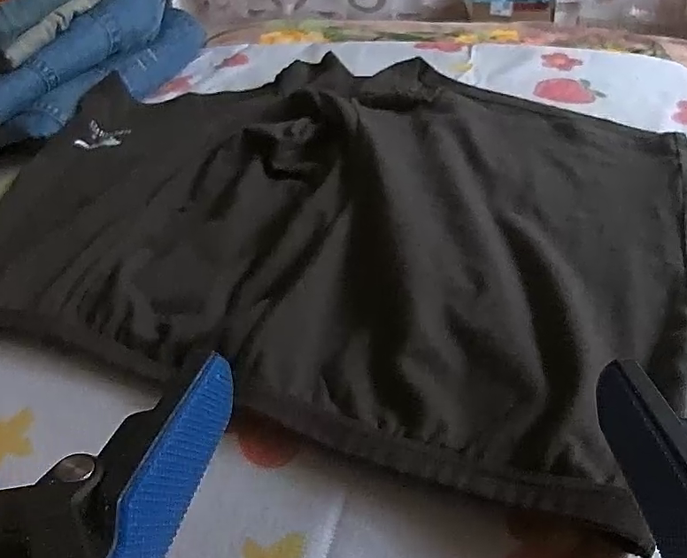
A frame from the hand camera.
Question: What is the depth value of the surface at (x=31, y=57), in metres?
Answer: approx. 0.342 m

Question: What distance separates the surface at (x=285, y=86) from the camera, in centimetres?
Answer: approx. 37.3 cm

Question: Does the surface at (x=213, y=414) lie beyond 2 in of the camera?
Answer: yes

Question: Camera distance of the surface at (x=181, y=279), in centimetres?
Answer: approx. 23.4 cm

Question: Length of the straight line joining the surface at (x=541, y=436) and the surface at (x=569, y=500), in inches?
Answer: approx. 0.9 in

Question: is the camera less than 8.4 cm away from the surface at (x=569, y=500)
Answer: no

